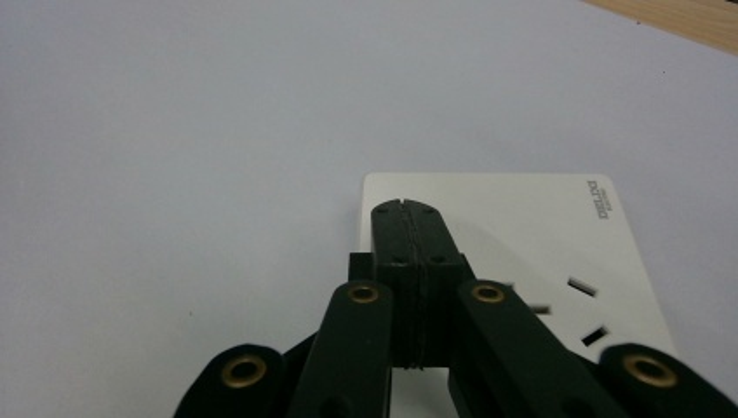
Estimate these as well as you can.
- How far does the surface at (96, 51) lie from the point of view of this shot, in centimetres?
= 22.4
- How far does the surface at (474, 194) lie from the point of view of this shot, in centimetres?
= 12.5
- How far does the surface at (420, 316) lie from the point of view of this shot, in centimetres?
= 7.6
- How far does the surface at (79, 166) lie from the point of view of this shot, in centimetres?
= 17.5
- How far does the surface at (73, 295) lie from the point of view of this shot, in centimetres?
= 14.0
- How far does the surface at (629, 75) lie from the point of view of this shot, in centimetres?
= 18.8
